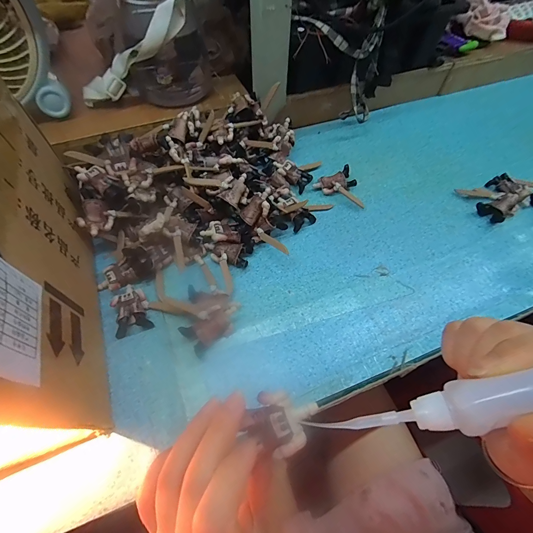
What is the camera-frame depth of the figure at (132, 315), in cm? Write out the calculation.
Edge pixels: (130, 286), (141, 328)
True size parallel to the image plane ≈ 5.0 cm
Size in pixels = √((141 − 130)² + (328 − 286)²) = 43 px
Focal length ≈ 300 px
Distance from the camera = focal length × true size ÷ size in pixels = 300 × 5.0 ÷ 43 = 34.9 cm
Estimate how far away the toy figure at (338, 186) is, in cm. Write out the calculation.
Edge pixels: (344, 165), (364, 207)
True size parallel to the image plane ≈ 6.9 cm
Size in pixels = √((364 − 344)² + (207 − 165)²) = 47 px
Distance from the camera = focal length × true size ÷ size in pixels = 300 × 6.9 ÷ 47 = 44.0 cm
